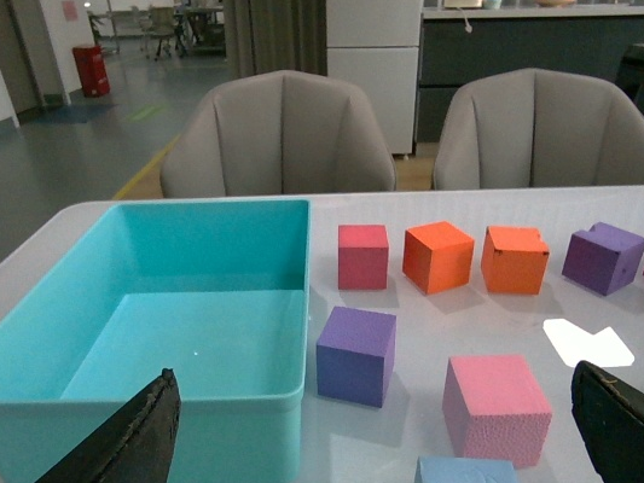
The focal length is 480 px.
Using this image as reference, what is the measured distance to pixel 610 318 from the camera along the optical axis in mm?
526

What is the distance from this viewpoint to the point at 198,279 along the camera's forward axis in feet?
1.991

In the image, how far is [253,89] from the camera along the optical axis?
1055 mm

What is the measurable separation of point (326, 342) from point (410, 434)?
0.103 metres

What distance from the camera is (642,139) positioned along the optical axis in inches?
38.21

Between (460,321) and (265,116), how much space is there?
27.19 inches

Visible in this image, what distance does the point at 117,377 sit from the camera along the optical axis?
45.6 centimetres

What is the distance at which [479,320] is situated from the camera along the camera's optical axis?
1.740 ft

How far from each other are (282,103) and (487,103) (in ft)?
1.432

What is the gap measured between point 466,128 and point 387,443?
0.780m

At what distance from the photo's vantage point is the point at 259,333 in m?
0.514

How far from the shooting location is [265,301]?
0.568 m

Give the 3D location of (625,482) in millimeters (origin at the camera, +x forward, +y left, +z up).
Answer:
(83, -54, -43)

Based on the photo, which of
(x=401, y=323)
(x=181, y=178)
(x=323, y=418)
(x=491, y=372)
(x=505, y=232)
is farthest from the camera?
(x=181, y=178)

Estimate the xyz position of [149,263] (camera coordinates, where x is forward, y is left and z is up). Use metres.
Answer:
(0.607, 0.218, -0.029)

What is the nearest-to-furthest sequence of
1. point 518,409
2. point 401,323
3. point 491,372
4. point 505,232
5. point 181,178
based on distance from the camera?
1. point 518,409
2. point 491,372
3. point 401,323
4. point 505,232
5. point 181,178

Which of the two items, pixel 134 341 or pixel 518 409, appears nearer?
pixel 518 409

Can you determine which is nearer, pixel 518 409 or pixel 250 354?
pixel 518 409

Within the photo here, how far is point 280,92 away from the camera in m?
1.058

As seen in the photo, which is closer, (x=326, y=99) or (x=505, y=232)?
(x=505, y=232)

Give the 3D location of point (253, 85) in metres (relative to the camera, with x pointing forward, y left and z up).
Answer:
(1.060, 0.149, 0.338)

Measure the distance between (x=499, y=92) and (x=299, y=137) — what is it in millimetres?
439

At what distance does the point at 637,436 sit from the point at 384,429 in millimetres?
342
